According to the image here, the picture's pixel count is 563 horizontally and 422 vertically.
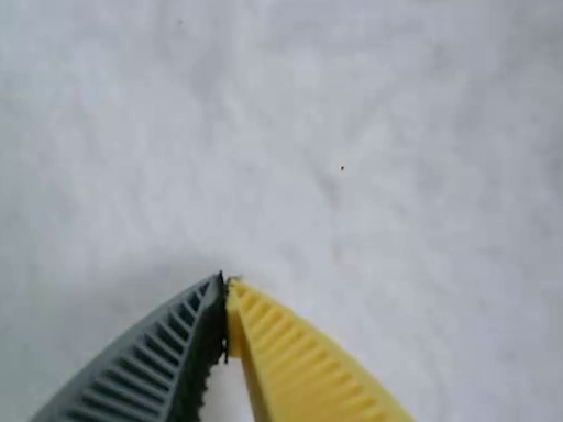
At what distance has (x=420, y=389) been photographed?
0.448 feet

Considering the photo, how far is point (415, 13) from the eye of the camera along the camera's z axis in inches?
5.87

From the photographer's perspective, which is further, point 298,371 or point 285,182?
point 285,182

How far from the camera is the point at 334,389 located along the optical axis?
0.092 metres

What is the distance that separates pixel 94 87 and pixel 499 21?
122mm

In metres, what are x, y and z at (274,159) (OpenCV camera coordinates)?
(-0.002, -0.015, 0.146)

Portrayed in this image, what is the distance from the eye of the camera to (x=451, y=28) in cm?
14.8

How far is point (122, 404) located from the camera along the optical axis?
0.086 metres

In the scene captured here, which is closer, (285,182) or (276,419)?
(276,419)

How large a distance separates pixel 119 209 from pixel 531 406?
12.6 centimetres

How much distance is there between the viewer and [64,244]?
0.146m

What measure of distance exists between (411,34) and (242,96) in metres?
0.053

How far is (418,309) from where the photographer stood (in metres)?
0.139

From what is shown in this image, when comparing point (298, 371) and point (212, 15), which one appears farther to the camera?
point (212, 15)

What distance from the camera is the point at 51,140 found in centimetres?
15.0

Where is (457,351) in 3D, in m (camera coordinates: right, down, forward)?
(0.048, 0.038, 0.137)

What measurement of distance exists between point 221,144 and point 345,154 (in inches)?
1.45

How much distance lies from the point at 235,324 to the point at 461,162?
0.079 metres

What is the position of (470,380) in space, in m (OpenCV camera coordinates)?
(0.051, 0.046, 0.136)

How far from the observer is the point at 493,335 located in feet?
0.450

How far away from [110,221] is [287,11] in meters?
0.083
